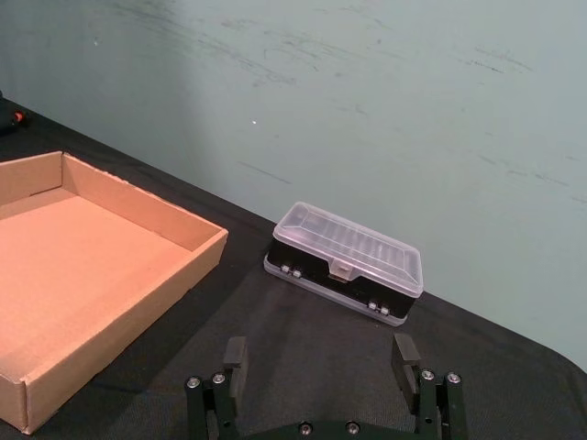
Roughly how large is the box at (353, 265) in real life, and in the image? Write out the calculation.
True size ≈ 15.1 cm
Endpoints: (273, 231), (420, 293)
Apparent size = √((420 − 273)² + (293 − 231)²) = 160 px
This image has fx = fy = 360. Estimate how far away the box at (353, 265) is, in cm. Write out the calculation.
Depth = focal length × true size ÷ apparent size = 360 × 15.1 ÷ 160 = 34.0 cm
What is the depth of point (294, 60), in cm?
64.2
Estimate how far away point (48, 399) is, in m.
0.181
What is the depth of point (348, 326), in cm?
33.7
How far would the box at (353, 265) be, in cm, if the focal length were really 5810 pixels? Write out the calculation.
Depth = focal length × true size ÷ apparent size = 5810 × 15.1 ÷ 160 = 548.3 cm
